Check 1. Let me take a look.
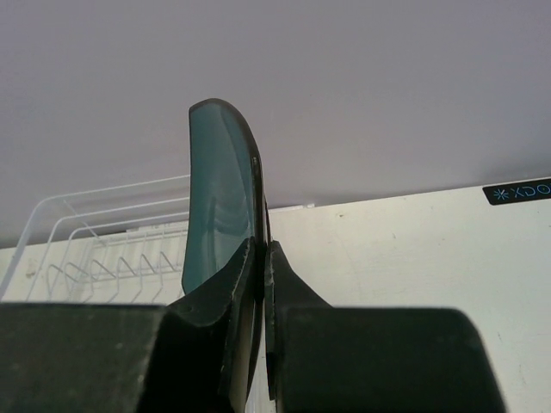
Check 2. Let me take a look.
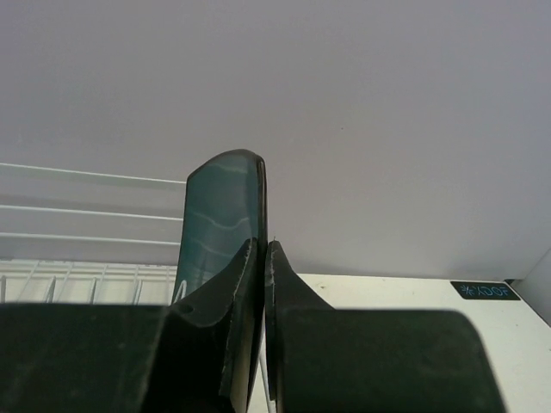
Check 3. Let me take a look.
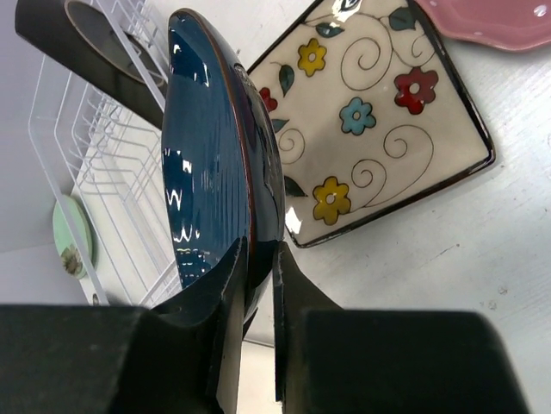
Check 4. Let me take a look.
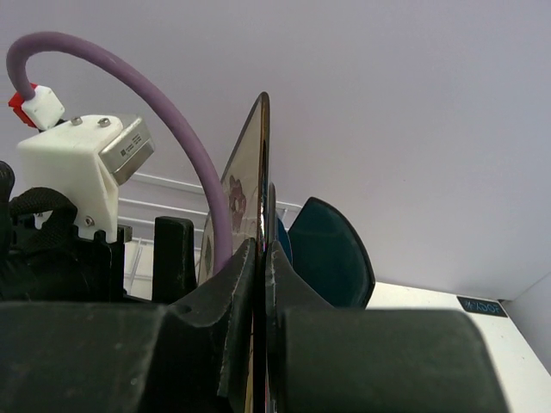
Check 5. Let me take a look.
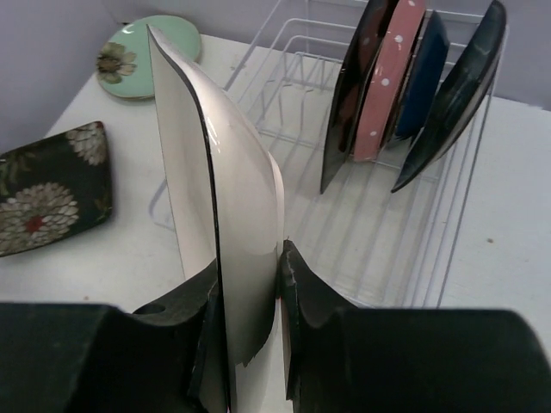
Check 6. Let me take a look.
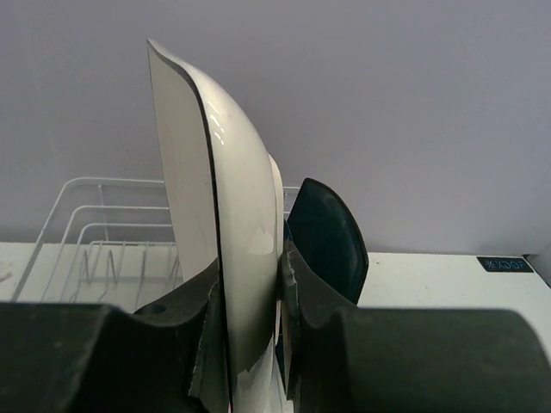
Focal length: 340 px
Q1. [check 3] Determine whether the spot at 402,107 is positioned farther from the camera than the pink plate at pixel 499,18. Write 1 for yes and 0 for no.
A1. 1

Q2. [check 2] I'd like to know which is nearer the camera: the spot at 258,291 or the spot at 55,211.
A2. the spot at 258,291

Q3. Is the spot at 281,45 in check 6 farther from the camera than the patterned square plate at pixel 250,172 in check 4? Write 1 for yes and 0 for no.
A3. 1

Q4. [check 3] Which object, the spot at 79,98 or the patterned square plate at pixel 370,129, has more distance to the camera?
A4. the spot at 79,98

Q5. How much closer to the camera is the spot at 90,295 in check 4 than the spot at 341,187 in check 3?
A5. 0.158 metres

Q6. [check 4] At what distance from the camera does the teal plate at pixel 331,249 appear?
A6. 0.328 metres

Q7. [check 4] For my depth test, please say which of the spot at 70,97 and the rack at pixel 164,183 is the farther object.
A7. the rack at pixel 164,183

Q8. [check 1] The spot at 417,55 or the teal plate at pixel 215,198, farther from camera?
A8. the spot at 417,55

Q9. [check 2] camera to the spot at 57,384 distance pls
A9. 0.030 metres

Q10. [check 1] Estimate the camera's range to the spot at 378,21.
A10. 0.312 metres

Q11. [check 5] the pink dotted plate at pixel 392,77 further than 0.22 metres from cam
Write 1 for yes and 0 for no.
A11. 1

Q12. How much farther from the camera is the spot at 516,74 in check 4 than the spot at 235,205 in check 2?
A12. 0.190 metres

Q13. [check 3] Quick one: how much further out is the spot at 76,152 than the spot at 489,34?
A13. 0.471 metres

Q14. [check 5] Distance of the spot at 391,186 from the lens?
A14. 0.457 metres

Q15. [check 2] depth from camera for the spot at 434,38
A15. 0.296 metres

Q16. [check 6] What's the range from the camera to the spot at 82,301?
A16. 0.388 metres

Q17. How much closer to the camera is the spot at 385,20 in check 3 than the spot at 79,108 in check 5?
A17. 0.311 metres

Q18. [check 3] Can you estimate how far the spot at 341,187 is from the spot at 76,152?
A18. 0.624 metres

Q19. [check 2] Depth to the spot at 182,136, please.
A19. 0.308 metres

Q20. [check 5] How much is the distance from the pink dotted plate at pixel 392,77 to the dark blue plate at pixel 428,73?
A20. 0.061 metres

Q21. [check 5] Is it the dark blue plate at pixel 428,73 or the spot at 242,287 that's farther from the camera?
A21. the dark blue plate at pixel 428,73

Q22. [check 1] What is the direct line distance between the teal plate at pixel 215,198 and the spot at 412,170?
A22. 0.367 metres

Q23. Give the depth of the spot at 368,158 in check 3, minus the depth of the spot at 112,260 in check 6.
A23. -0.112 metres

